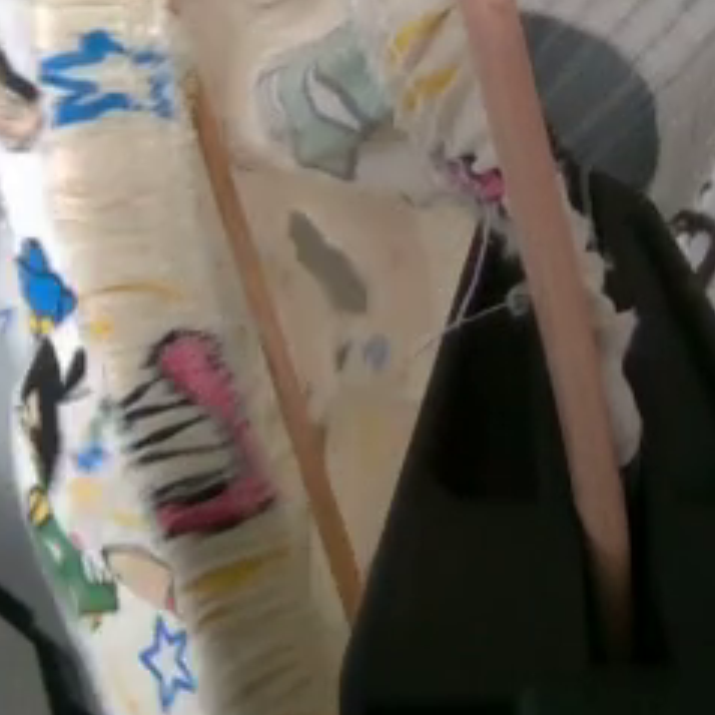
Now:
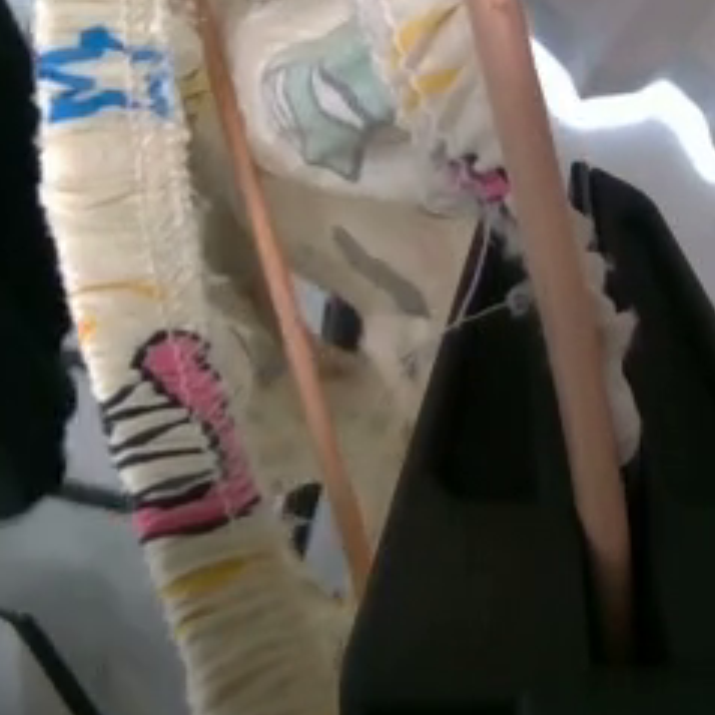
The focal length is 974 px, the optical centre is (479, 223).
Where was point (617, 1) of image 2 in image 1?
out of view
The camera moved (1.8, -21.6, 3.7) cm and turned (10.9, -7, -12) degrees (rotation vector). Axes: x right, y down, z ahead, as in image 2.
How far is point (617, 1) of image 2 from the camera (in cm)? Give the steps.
Match in image 1: out of view, so can't triangulate
Depth by eye: about 128.1 cm
